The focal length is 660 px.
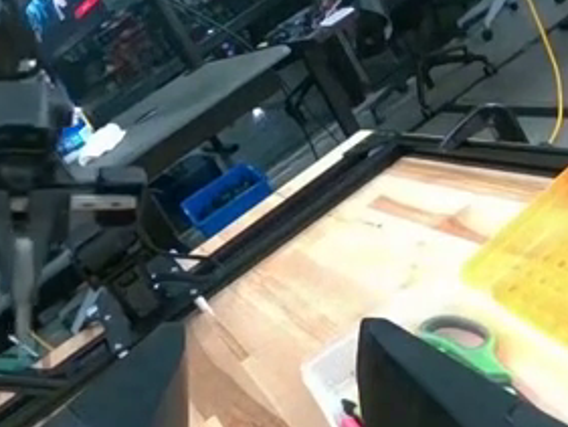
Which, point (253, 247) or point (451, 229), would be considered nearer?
point (451, 229)

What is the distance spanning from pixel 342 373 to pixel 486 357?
0.360 ft

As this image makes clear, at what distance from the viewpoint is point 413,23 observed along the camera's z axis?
356.9cm

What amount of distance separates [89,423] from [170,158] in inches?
41.24

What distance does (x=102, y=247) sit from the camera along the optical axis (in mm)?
726

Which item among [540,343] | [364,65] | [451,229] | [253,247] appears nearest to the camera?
[540,343]

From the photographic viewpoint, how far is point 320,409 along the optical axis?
1.619 feet

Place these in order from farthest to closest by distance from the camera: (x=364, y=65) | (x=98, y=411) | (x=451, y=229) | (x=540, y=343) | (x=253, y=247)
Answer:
(x=364, y=65) → (x=253, y=247) → (x=451, y=229) → (x=540, y=343) → (x=98, y=411)

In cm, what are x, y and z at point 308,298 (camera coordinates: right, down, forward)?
(2.2, 8.3, 64.7)

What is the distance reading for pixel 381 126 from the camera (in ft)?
11.725

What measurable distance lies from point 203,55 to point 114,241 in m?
0.963

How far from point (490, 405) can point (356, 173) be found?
761 millimetres

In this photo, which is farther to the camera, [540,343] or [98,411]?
[540,343]

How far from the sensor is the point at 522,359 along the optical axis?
1.371 feet

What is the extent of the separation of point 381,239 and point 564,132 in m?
2.158

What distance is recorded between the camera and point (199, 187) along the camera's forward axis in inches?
139.67

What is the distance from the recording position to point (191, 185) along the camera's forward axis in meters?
3.551

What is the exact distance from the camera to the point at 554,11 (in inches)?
144.27

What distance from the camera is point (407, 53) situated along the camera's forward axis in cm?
363.4

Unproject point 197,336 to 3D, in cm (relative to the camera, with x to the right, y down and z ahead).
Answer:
(-9.5, 13.3, 70.1)

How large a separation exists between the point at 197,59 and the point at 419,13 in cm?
225.6

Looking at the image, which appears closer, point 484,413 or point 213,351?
point 484,413

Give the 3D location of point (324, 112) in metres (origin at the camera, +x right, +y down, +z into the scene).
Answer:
(0.211, -0.553, 3.678)
